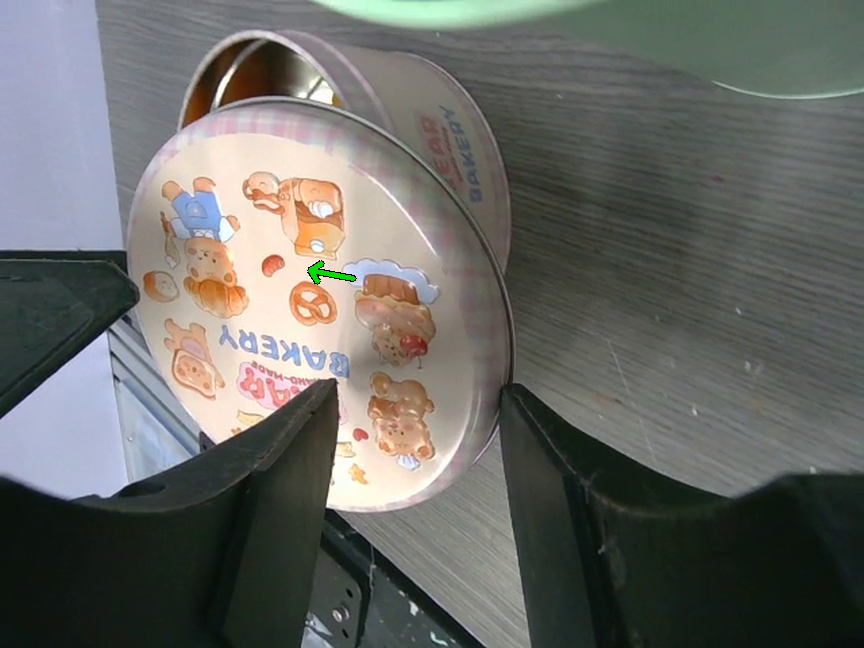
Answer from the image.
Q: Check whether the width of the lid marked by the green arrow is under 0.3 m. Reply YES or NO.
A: YES
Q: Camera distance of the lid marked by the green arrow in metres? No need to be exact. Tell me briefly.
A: Depth: 0.14 m.
